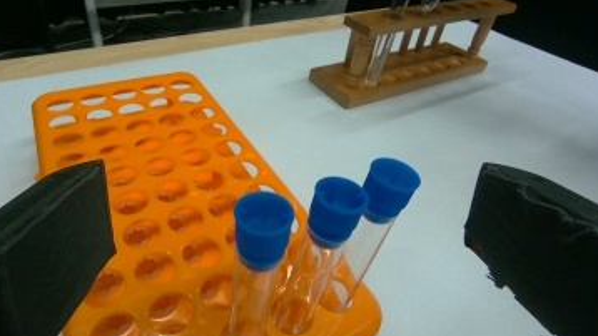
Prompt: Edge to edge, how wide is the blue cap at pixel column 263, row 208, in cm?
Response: About 1.4 cm, judging by the image.

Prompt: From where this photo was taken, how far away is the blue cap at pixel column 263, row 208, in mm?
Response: The blue cap at pixel column 263, row 208 sits about 100 mm away.

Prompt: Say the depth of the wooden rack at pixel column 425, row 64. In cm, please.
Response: That's 44.4 cm.

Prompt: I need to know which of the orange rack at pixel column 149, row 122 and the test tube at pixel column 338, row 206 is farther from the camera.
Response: Farther: the orange rack

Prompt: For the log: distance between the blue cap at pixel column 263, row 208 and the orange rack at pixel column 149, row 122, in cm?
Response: Estimated: 17.5 cm.

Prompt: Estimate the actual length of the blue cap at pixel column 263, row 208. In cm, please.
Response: Probably 2.1 cm.

